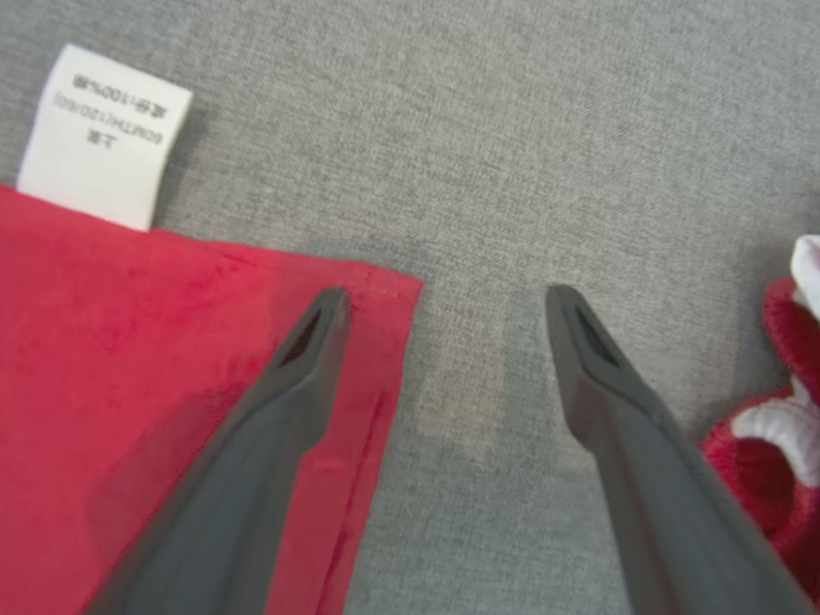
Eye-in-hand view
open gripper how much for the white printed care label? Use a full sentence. The white printed care label is approximately 25 mm in width.
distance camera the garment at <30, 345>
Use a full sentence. Measured from the camera, the garment at <30, 345> is 98 mm away.
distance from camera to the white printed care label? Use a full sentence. The estimated depth of the white printed care label from the camera is 95 mm.
